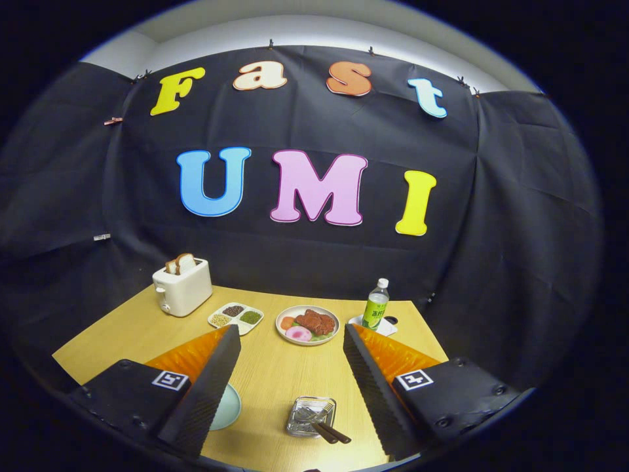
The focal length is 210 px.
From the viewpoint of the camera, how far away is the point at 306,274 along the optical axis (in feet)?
2.75

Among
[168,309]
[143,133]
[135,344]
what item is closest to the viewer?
[135,344]

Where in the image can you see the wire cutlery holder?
(310, 415)

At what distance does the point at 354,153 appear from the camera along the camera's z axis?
707 mm

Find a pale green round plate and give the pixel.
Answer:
[228,406]

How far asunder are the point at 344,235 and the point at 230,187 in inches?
18.66

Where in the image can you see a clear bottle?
(375, 305)

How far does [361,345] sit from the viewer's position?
11.2 centimetres

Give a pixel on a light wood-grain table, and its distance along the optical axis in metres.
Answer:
(265, 373), 0.411 metres

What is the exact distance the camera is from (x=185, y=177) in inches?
28.63

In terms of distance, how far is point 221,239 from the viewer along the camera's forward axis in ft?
2.63

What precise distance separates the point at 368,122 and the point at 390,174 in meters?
0.23

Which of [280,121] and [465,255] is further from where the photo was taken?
[465,255]

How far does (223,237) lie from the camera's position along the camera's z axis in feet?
2.62

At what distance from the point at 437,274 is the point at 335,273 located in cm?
48.5

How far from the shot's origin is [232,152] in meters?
0.70

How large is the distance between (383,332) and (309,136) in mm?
791

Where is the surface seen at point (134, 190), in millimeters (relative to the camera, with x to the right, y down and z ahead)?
(-845, -265, 734)

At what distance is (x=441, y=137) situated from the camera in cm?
67.8

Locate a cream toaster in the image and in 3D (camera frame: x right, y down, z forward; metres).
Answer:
(183, 286), at (-0.426, 0.188, 0.588)

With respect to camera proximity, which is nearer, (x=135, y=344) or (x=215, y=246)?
(x=135, y=344)

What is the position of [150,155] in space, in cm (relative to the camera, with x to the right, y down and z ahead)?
(-72.3, -43.5, 68.9)
